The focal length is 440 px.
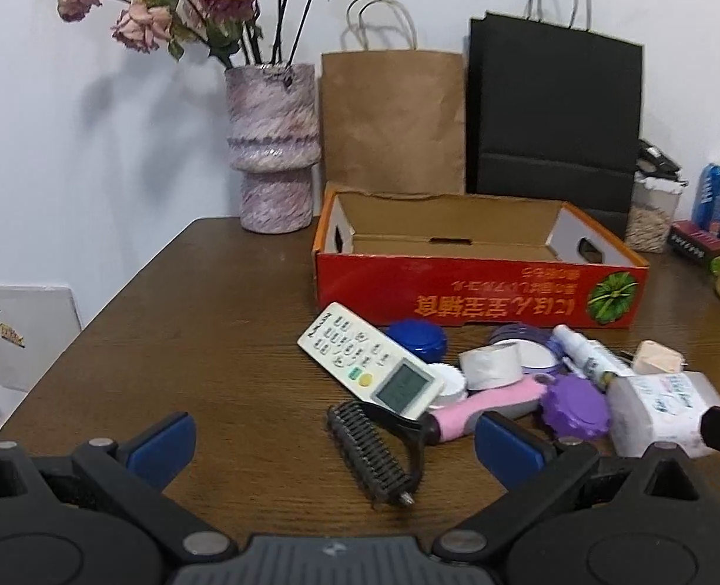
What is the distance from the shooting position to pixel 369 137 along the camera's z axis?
606mm

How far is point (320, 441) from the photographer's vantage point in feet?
0.902

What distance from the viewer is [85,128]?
2.153 feet

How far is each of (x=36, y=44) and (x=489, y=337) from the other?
3.012 feet

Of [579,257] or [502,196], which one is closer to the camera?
[579,257]

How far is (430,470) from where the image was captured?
0.831ft

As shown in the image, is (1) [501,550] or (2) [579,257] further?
(2) [579,257]

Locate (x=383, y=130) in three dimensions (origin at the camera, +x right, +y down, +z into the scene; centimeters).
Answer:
(3.5, -23.2, 59.8)

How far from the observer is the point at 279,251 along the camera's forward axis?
0.563 metres

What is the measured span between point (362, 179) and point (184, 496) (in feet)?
1.677

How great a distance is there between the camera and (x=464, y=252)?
0.573m

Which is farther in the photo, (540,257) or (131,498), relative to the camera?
(540,257)

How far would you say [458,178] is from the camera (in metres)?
0.610

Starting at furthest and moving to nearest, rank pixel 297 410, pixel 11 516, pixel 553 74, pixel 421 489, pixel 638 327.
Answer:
pixel 553 74, pixel 638 327, pixel 297 410, pixel 421 489, pixel 11 516

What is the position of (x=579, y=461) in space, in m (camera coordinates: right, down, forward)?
(0.050, 0.037, 0.084)

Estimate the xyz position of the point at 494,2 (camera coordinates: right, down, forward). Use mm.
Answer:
(216, -454, 553)

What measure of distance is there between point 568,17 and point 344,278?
590 mm

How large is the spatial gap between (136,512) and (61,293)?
96.4 centimetres

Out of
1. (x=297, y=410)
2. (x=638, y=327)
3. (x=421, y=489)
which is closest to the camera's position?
(x=421, y=489)

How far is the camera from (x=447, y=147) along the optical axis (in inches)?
23.43

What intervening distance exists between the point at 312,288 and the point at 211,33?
374 mm

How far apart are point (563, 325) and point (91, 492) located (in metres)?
0.378

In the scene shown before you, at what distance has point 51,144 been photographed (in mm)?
666
